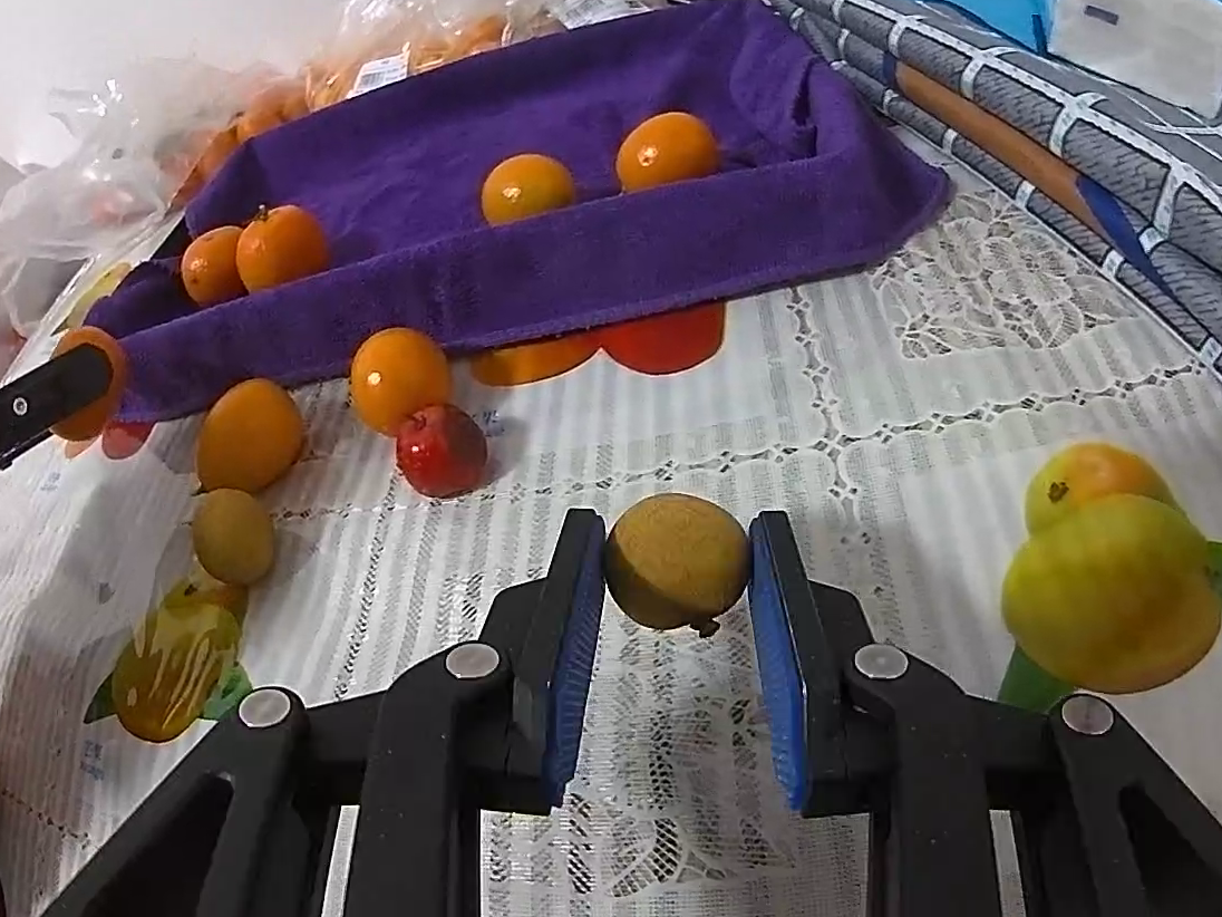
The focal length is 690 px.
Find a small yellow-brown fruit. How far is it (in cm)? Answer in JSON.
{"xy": [677, 563], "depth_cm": 10.7}
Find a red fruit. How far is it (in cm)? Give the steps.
Pixel: (439, 452)
Edge pixels: (416, 413), (468, 492)
Apparent span = sqrt((468 - 416)**2 + (492 - 413)**2) = 95 px
Real span ~ 2.5 cm
Distance from the camera = focal length * real span / apparent span = 690 * 2.5 / 95 = 18.2 cm
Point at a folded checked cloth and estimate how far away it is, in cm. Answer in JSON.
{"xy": [1221, 201], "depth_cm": 13.5}
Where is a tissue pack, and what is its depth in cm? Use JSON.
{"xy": [1132, 0], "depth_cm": 20.5}
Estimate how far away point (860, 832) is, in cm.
9.6
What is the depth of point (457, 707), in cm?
6.5
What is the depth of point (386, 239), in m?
0.281
